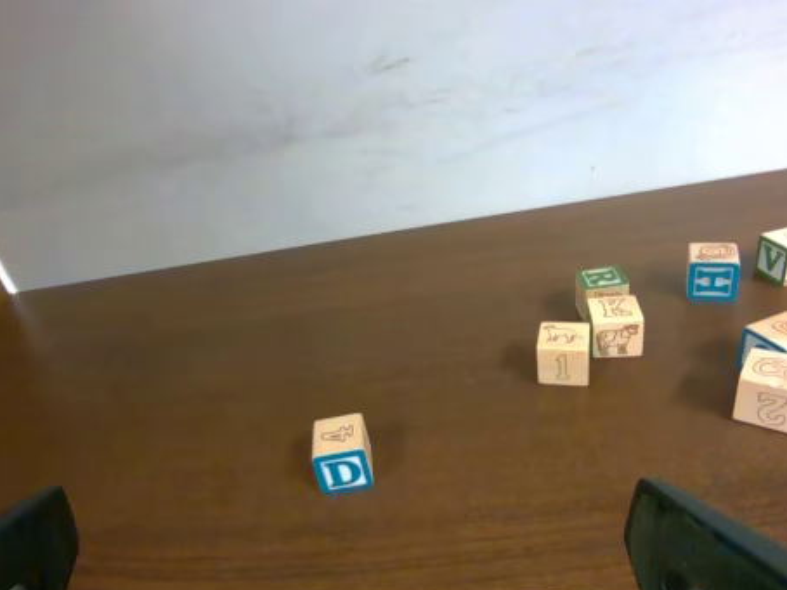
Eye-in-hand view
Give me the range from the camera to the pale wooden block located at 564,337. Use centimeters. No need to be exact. 35 cm
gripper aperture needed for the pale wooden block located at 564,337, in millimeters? 30 mm
